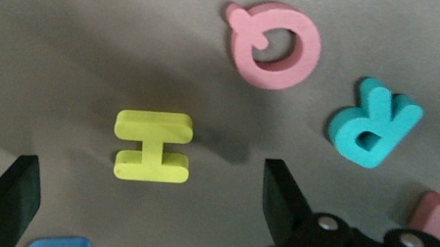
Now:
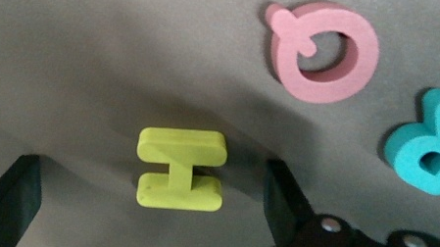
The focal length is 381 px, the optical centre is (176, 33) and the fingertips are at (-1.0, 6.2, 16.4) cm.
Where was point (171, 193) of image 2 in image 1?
[144, 168]
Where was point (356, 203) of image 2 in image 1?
[305, 176]
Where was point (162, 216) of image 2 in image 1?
[136, 186]
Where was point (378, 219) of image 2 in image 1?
[324, 190]
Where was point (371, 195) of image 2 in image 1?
[317, 169]
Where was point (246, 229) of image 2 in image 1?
[210, 199]
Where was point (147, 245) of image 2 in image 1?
[124, 212]
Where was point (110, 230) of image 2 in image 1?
[90, 199]
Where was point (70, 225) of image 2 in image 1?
[53, 194]
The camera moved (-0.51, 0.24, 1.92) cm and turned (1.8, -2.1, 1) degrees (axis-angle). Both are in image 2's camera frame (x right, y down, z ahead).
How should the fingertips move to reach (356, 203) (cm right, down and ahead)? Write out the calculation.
Same point in image 1: (305, 176)
Lens distortion: small
Corrected for the turn = (305, 176) rotated by (-1.8, 2.1, -1) degrees = (325, 189)
Shift in x = 325 − 356 = -31 px
Pixels from centre = 325 − 176 = 149 px
Depth = (focal length × move right − pixels from centre × move ahead) ÷ shift = (381 × (-0.51) − 149 × 1.92) ÷ (-31) = (-194.31 − 286.08) ÷ (-31) = -480.39 ÷ (-31) = 15.5 cm
Right of the camera = (x − centre x) × depth ÷ focal length = (356 − 176) × 15.5 ÷ 381 = 7.3 cm
Down from the camera = (y − centre y) × depth ÷ focal length = (203 − 33) × 15.5 ÷ 381 = 6.9 cm
From the fingertips = (right, down, depth) − fingertips = (7.3, 6.9, 15.5) − (-1.0, 6.2, 16.4) = (8.3, 0.7, -0.9) cm
Between the fingers? no
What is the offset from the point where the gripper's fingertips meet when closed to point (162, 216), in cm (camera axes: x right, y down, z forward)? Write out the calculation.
Same point in image 1: (136, 186)
Lens distortion: small
Corrected for the turn = (136, 186) rotated by (-1.8, 2.1, -1) degrees = (152, 200)
Shift in y = 200 − 216 = -16 px
Pixels from centre = 200 − 33 = 167 px
Depth = (focal length × move down − pixels from centre × move ahead) ÷ shift = (381 × 0.24 − 167 × 1.92) ÷ (-16) = (91.44 − 320.64) ÷ (-16) = -229.2 ÷ (-16) = 14.3 cm
Right of the camera = (x − centre x) × depth ÷ focal length = (162 − 176) × 14.3 ÷ 381 = -0.5 cm
Down from the camera = (y − centre y) × depth ÷ focal length = (216 − 33) × 14.3 ÷ 381 = 6.9 cm
From the fingertips = (right, down, depth) − fingertips = (-0.5, 6.9, 14.3) − (-1.0, 6.2, 16.4) = (0.5, 0.7, -2.1) cm
Between the fingers? yes
